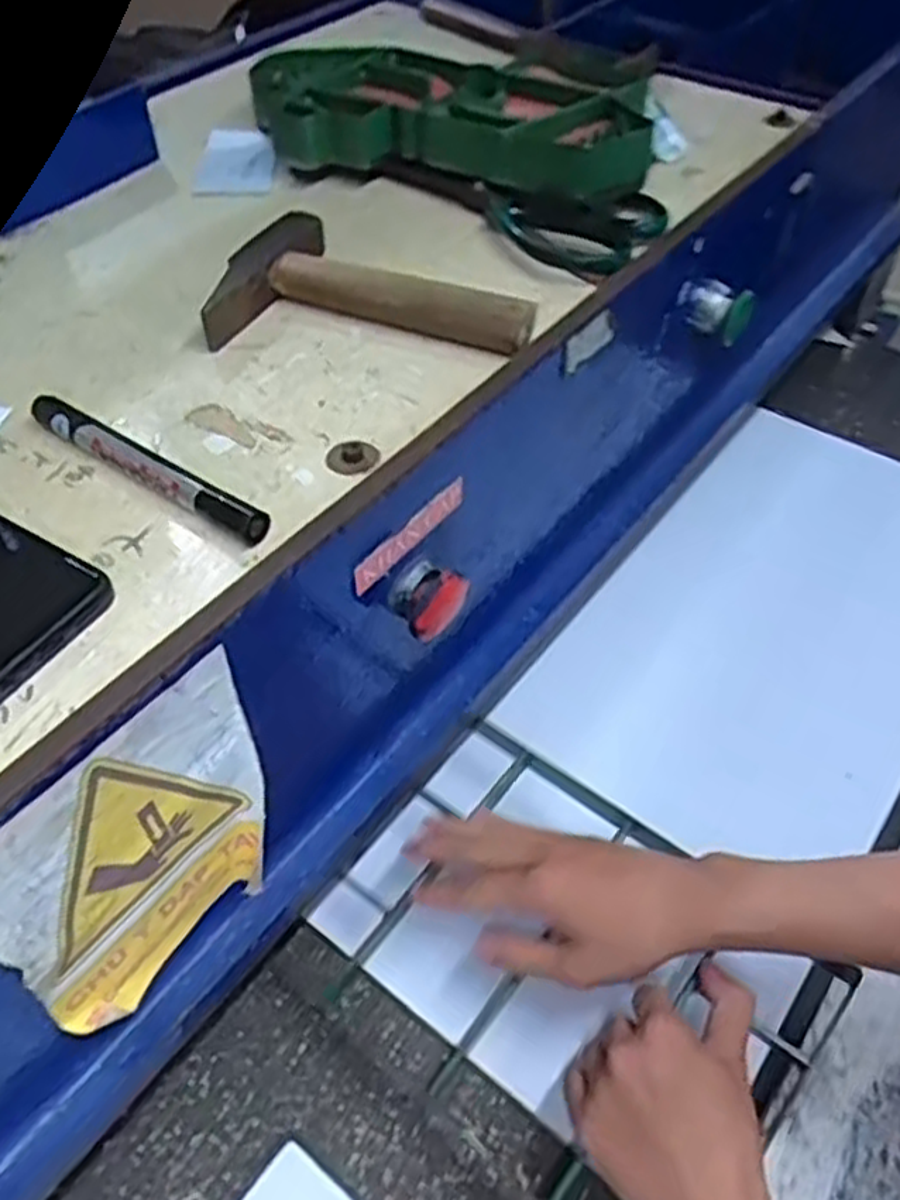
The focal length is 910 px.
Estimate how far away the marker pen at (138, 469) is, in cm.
41.5
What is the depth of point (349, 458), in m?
0.423
